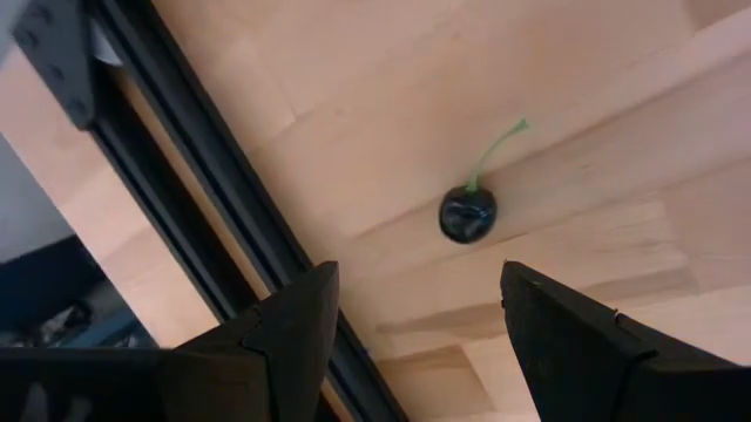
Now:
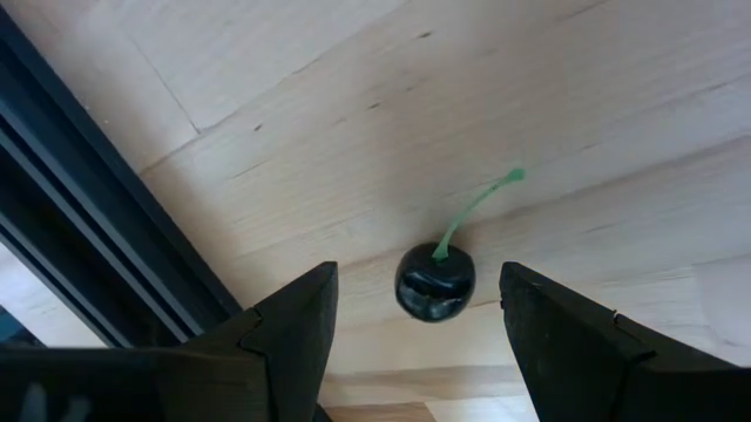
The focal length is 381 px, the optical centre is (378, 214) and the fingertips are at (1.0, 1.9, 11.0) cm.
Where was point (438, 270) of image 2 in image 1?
[470, 198]
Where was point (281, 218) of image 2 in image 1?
[350, 181]
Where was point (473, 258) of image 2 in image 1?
[495, 198]
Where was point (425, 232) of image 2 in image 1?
[457, 180]
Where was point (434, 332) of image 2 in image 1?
[468, 269]
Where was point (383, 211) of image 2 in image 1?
[425, 168]
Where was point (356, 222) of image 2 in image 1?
[406, 179]
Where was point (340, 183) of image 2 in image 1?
[395, 149]
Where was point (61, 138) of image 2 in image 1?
[203, 129]
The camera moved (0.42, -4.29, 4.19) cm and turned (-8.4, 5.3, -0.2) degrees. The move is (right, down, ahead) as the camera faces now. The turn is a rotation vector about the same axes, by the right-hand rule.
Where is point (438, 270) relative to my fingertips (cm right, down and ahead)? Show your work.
Match in image 1: (470, 198)
Lens distortion: small
Corrected for the turn = (470, 198) rotated by (8.4, -5.3, 0.2) degrees = (435, 142)
Shift in y = 142 - 270 = -128 px
Pixels from centre = 142 - 214 = -72 px
Depth = (focal length * move down - pixels from centre * move ahead) / shift = (381 * (-4.29) - (-72) * 4.19) / (-128) = (-1634.49 - (-301.68)) / (-128) = -1332.81 / (-128) = 10.4 cm
Right of the camera = (x - centre x) * depth / focal length = (438 - 378) * 10.4 / 381 = 1.6 cm
Down from the camera = (y - centre y) * depth / focal length = (270 - 214) * 10.4 / 381 = 1.5 cm
From the fingertips = (right, down, depth) - fingertips = (1.6, 1.5, 10.4) - (1.0, 1.9, 11.0) = (0.6, -0.4, -0.6) cm
Between the fingers? yes
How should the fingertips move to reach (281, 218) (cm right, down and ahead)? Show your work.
Match in image 1: (350, 181)
Lens distortion: small
Corrected for the turn = (350, 181) rotated by (8.4, -5.3, 0.2) degrees = (313, 123)
Shift in y = 123 - 218 = -95 px
Pixels from centre = 123 - 214 = -91 px
Depth = (focal length * move down - pixels from centre * move ahead) / shift = (381 * (-4.29) - (-91) * 4.19) / (-95) = (-1634.49 - (-381.29)) / (-95) = -1253.2 / (-95) = 13.2 cm
Right of the camera = (x - centre x) * depth / focal length = (281 - 378) * 13.2 / 381 = -3.4 cm
Down from the camera = (y - centre y) * depth / focal length = (218 - 214) * 13.2 / 381 = 0.1 cm
From the fingertips = (right, down, depth) - fingertips = (-3.4, 0.1, 13.2) - (1.0, 1.9, 11.0) = (-4.4, -1.8, 2.2) cm
Between the fingers? no
